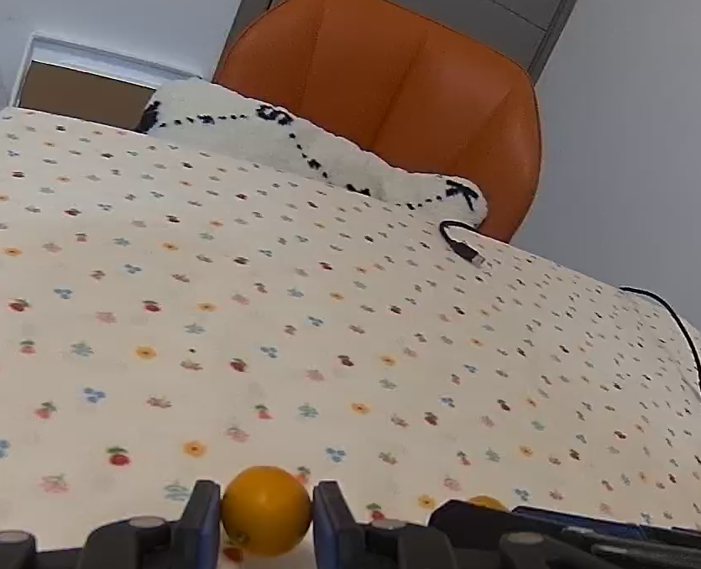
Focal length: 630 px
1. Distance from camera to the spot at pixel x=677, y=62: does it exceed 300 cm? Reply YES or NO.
NO.
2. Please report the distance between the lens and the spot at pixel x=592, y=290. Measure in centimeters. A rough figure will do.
The depth is 57 cm.
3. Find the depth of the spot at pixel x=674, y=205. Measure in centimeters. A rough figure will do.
Roughly 126 cm from the viewpoint.
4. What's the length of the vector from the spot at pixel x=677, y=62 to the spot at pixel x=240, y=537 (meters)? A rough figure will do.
My estimate is 1.56 m.
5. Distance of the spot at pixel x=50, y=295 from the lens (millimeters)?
228 mm from the camera.
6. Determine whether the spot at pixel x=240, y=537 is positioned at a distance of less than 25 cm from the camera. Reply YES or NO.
YES.
